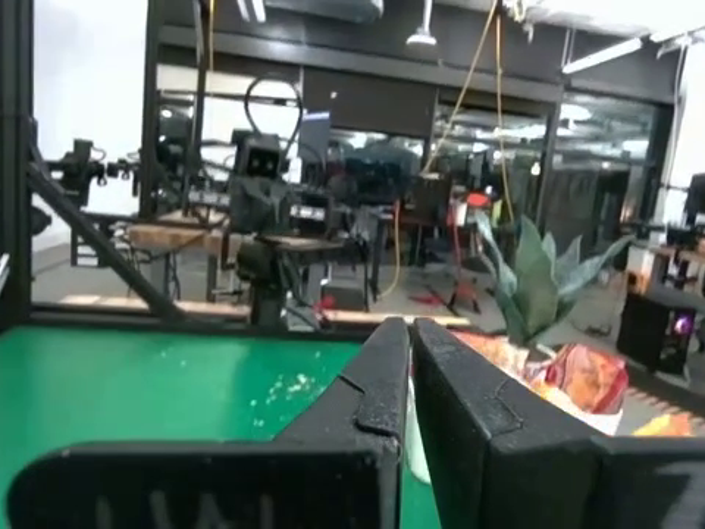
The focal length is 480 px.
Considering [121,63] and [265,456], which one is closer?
[265,456]

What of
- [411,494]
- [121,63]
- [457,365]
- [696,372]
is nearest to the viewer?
[457,365]

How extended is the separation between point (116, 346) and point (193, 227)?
1529mm

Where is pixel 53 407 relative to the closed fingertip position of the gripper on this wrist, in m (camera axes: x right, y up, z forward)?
(-0.317, -0.127, 0.386)

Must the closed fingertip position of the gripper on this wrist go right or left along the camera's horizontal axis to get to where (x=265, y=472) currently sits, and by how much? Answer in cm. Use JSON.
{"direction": "left", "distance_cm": 2.2}

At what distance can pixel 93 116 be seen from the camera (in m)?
2.93

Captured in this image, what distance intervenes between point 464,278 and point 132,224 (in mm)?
3717

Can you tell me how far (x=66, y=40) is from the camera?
2.94 meters

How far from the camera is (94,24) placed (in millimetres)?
2918

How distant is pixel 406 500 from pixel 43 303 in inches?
26.41

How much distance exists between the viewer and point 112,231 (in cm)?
200.1

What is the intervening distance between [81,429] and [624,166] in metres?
5.84

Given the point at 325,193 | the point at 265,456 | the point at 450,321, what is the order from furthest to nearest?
the point at 450,321, the point at 325,193, the point at 265,456

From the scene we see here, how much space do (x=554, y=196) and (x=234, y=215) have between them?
5.22m

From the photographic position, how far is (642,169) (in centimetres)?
515.4

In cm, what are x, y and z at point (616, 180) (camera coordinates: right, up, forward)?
(291.8, 93.5, 516.0)

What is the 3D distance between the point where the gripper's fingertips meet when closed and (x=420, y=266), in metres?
5.15

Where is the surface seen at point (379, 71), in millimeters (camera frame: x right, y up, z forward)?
(290, 2023, 5007)

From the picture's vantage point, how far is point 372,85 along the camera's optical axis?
5009mm

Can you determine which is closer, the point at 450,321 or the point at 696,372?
the point at 450,321

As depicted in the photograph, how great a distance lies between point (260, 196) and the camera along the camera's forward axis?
0.56 meters

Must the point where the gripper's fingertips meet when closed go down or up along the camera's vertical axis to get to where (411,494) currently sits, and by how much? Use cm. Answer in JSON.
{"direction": "down", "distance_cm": 18.0}

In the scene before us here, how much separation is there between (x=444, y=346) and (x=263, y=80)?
5.33m

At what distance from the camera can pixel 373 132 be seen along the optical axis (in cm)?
505.3

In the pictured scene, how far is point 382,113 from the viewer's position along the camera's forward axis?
5.04 metres

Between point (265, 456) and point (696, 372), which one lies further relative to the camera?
point (696, 372)

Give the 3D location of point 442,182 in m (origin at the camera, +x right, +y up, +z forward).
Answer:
(0.975, 0.876, 5.125)
